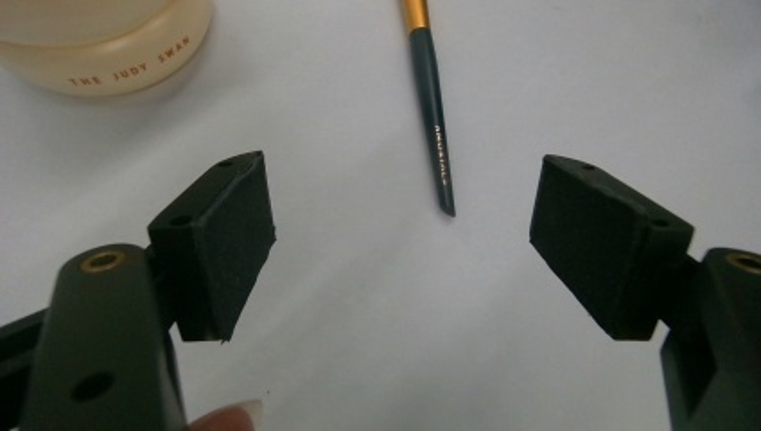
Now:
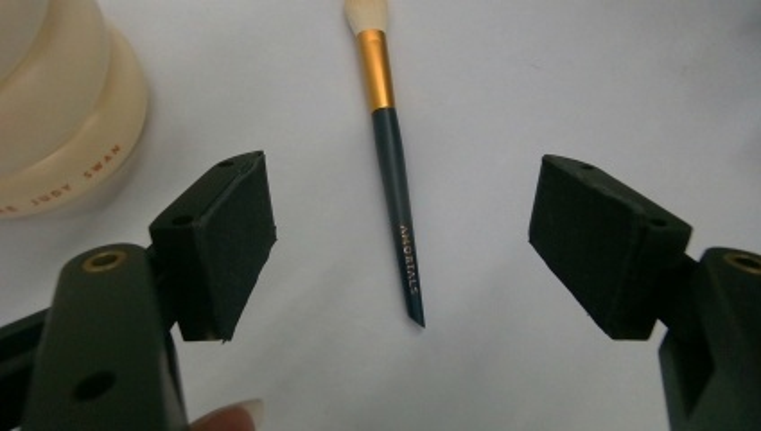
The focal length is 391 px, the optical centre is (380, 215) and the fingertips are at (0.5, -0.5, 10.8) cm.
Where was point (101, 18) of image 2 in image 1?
out of view
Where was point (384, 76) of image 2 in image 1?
[421, 1]
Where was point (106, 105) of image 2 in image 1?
[175, 6]
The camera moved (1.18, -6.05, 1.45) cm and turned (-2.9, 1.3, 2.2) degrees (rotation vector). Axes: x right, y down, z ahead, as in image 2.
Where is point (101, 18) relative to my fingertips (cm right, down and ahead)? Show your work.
In image 1: out of view, so can't triangulate
Depth ≈ 14.9 cm
Right of the camera ≈ -10.8 cm
Down from the camera ≈ -7.6 cm
From the fingertips = (right, down, depth) - fingertips = (-10.8, -7.6, 14.9) - (0.5, -0.5, 10.8) = (-11.3, -7.1, 4.1) cm
Would the fingertips close on that exact spot? no
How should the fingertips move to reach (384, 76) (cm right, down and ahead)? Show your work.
In image 1: (421, 1)
Lens distortion: small
Corrected for the turn = (421, 1) rotated by (2.9, -1.3, -2.2) degrees = (404, -26)
Disparity in y = -26 - 76 = -102 px
Pixels from centre = -26 - 215 = -241 px
Depth = (focal length · move down - pixels from centre · move ahead) / disparity = (391 · (-6.05) - (-241) · 1.45) / (-102) = (-2365.55 - (-349.45)) / (-102) = -2016.1 / (-102) = 19.8 cm
Right of the camera = (x - centre x) · depth / focal length = (384 - 380) · 19.8 / 391 = 0.2 cm
Down from the camera = (y - centre y) · depth / focal length = (76 - 215) · 19.8 / 391 = -7.0 cm
From the fingertips = (right, down, depth) - fingertips = (0.2, -7.0, 19.8) - (0.5, -0.5, 10.8) = (-0.3, -6.5, 9.0) cm
Would the fingertips close on that exact spot? no
